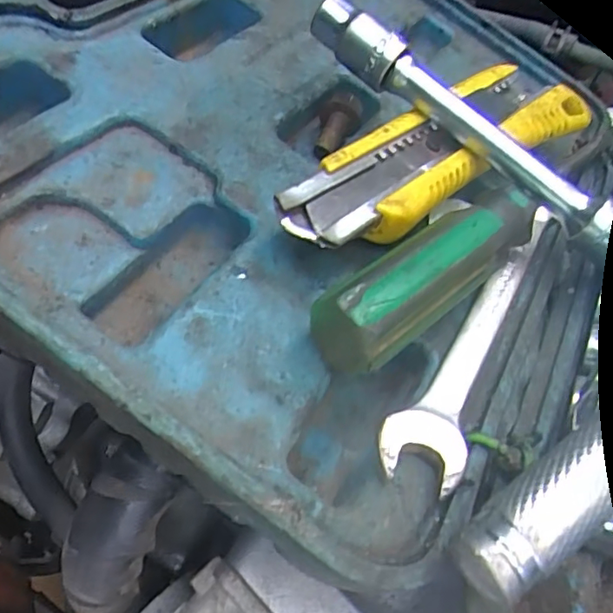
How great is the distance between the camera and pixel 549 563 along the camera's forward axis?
0.105 meters

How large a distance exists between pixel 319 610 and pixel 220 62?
168 mm

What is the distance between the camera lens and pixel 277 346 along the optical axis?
0.135 meters

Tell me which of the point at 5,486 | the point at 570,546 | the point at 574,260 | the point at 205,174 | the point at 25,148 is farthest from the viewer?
the point at 5,486

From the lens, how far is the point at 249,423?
0.403 ft

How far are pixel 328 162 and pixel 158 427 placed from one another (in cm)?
8.3

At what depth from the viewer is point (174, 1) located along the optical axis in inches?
7.51

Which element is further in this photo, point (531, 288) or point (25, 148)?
point (531, 288)

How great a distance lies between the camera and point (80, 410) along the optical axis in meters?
0.366

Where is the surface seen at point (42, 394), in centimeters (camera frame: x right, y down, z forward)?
(-17.3, 5.8, 36.5)

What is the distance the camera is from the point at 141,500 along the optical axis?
0.156 metres

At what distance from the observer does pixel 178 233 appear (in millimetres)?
155

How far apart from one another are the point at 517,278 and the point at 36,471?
0.833 feet

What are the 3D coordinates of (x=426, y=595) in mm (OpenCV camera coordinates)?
(34, 81, 158)

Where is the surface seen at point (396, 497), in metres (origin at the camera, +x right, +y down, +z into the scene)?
(0.020, 0.043, 0.126)

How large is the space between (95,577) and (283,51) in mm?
182

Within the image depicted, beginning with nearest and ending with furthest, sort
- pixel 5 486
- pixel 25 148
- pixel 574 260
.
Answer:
pixel 25 148 → pixel 574 260 → pixel 5 486

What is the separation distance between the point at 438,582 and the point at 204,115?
152 millimetres

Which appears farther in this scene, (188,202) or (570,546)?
(188,202)

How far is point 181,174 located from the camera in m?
0.157

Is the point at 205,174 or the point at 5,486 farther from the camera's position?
the point at 5,486

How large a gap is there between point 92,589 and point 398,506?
95 millimetres

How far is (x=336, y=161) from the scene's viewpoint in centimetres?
15.2
